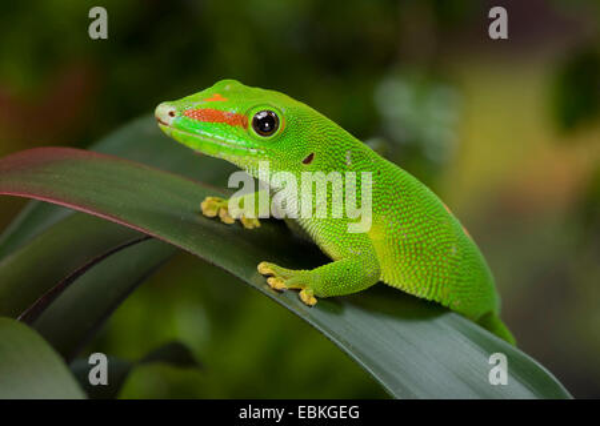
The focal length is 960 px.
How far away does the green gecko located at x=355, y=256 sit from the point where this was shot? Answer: Roughly 24.4 centimetres from the viewpoint.
